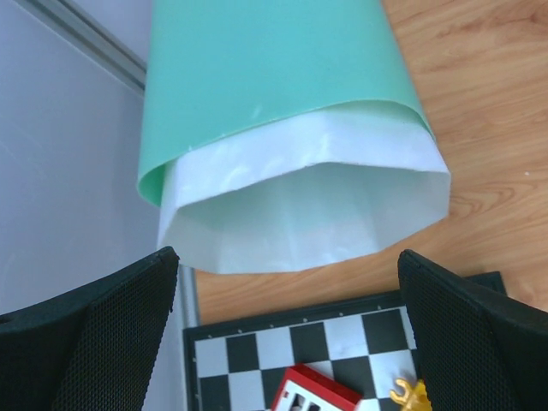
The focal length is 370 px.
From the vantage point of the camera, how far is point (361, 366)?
321mm

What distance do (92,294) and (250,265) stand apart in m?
0.28

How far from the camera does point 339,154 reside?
0.19 meters

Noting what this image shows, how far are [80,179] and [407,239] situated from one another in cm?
34.8

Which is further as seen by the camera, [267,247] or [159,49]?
[267,247]

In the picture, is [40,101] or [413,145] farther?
[40,101]

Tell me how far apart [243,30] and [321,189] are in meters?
0.20

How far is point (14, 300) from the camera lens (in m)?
0.31

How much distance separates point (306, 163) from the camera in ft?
0.61

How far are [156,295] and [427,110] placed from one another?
1.143 feet

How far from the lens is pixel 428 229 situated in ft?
1.15

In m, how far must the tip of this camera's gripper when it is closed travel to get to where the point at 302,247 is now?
0.24

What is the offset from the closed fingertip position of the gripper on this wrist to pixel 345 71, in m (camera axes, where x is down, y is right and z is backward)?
(-0.094, 0.035, -0.055)

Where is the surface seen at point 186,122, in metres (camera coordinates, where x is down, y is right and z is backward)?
(-0.051, -0.054, -0.230)

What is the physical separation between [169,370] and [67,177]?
23.4 cm

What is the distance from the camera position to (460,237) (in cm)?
33.5

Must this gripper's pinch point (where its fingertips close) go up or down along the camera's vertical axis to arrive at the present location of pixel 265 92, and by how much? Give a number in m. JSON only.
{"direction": "up", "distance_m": 0.084}

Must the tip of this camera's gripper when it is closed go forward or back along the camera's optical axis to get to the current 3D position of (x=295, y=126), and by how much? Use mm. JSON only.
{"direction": "forward", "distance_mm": 48}

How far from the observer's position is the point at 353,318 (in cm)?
33.5

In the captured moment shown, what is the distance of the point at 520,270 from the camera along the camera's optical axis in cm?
31.0

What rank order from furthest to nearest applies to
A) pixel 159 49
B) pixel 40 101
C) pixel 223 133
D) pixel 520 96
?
pixel 40 101 → pixel 520 96 → pixel 159 49 → pixel 223 133

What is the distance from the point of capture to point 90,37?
18.23 inches

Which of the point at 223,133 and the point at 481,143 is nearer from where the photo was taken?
the point at 223,133

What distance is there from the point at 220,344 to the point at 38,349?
333mm

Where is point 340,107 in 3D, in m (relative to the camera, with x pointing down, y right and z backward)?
(-0.053, 0.036, -0.199)

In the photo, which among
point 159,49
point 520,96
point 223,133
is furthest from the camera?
point 520,96

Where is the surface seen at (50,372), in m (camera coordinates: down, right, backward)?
(0.032, -0.043, -0.072)
